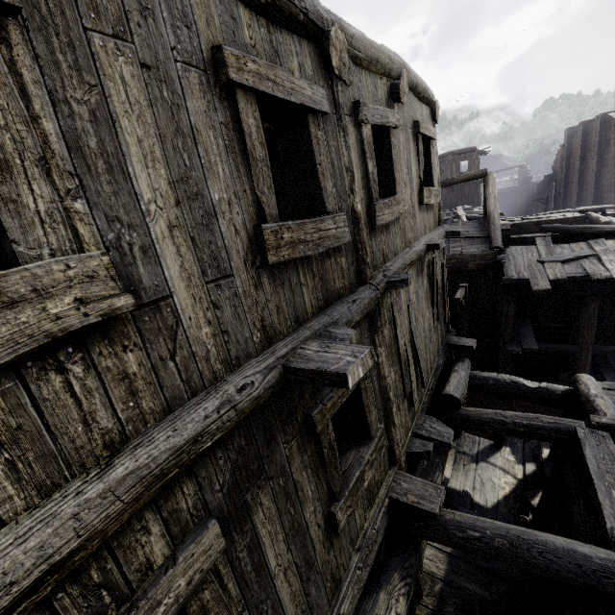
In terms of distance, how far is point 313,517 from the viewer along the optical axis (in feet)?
9.18

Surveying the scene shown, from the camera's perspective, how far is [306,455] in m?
2.73

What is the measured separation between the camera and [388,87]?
4.42 meters

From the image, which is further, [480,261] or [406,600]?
[480,261]

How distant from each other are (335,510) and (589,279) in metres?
11.5

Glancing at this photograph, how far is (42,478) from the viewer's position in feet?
4.04

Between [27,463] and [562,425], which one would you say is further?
[562,425]

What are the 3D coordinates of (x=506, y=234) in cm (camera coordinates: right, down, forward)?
(1154, -420, 1780)

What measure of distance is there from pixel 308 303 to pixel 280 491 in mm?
1564

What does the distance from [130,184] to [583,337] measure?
45.5 ft

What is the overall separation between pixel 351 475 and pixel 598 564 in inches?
101

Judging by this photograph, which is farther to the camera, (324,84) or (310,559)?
(324,84)

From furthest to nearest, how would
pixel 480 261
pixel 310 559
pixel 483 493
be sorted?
pixel 480 261 > pixel 483 493 > pixel 310 559

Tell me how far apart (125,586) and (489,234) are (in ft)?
50.7

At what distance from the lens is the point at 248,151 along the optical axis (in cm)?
218

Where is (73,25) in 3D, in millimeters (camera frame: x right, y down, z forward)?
(-1029, -1241, 1353)

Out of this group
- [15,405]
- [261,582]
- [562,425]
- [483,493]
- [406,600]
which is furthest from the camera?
[483,493]

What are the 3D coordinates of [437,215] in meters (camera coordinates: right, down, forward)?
(2.99, -2.10, 7.05)

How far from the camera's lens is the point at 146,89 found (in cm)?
162

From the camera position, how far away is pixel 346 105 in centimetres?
343

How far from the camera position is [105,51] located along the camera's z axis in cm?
146

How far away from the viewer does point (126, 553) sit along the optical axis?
1482mm

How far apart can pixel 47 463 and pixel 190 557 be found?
3.08ft
